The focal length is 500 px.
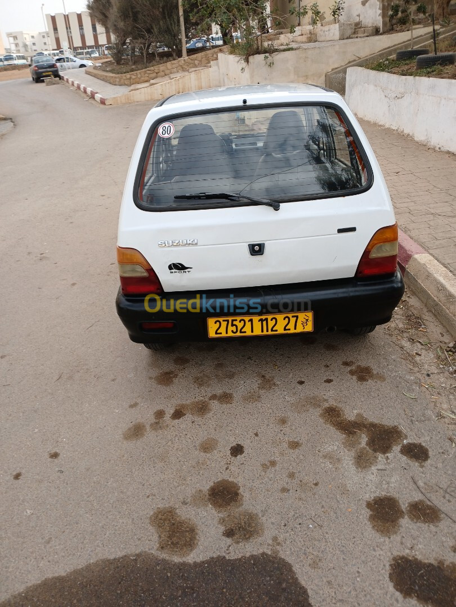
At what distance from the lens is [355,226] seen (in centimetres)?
278

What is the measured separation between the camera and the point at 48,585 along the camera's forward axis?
2010mm

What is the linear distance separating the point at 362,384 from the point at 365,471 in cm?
75

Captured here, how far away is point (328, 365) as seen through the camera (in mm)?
3293

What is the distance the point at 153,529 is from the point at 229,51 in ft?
61.7

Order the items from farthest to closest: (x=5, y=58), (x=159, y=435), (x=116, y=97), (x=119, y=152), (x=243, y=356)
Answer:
(x=5, y=58) > (x=116, y=97) > (x=119, y=152) > (x=243, y=356) > (x=159, y=435)

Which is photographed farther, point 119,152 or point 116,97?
point 116,97

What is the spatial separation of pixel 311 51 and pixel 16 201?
9.95m

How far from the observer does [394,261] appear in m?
2.94

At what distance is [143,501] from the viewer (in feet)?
7.76

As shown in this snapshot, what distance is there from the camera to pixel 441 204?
553 centimetres

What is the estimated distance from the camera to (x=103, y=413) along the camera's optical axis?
3010 mm

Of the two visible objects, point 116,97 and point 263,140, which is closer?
point 263,140

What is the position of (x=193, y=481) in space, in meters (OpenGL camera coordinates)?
(-0.17, -0.88, -2.46)

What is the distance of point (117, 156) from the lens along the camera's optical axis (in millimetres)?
10047

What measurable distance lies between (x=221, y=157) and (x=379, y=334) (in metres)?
1.71

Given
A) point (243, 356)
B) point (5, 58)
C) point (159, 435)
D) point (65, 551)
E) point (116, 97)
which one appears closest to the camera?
point (65, 551)

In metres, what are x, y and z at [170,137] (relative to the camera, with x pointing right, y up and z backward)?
(-0.34, 1.00, -3.01)

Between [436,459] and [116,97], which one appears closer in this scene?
[436,459]

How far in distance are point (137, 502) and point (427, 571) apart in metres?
1.28

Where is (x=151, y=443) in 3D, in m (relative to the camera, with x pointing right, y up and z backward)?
(-0.42, -0.77, -2.74)

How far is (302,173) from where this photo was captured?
9.45 ft

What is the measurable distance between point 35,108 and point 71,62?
2587 centimetres
